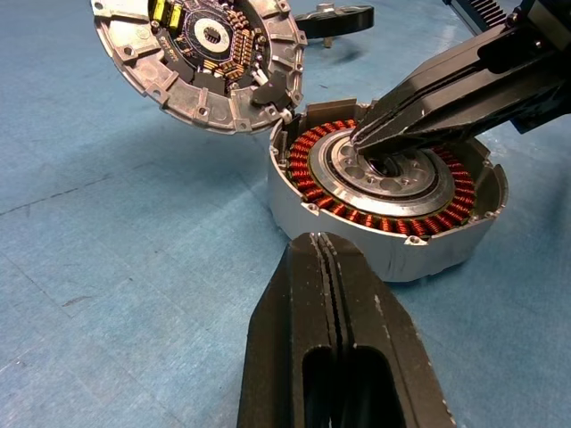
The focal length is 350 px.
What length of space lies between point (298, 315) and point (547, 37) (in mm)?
124

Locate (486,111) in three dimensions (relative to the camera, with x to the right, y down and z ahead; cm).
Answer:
(6.7, -3.6, 11.7)

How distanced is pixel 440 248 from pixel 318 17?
222 millimetres

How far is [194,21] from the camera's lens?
13.4 centimetres

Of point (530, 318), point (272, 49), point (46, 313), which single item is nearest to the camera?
point (46, 313)

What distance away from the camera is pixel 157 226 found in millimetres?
138

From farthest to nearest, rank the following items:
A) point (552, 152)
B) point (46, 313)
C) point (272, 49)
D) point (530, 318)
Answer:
point (552, 152)
point (272, 49)
point (530, 318)
point (46, 313)

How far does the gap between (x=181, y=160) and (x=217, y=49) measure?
5.4cm

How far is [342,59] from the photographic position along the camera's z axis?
0.906ft

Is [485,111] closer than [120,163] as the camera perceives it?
Yes

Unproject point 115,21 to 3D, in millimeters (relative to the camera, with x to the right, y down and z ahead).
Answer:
(-58, -66, 116)

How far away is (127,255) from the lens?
127mm

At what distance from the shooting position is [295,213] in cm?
12.5

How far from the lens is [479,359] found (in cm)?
11.6

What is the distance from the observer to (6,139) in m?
0.161

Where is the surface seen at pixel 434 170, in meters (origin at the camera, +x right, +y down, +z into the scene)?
(0.058, -0.019, 0.139)

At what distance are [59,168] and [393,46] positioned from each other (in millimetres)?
282

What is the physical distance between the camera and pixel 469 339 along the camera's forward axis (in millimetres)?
121

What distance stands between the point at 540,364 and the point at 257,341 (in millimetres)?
110

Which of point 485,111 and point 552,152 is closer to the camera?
point 485,111

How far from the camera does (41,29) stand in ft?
0.792

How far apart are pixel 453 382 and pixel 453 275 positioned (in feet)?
0.147
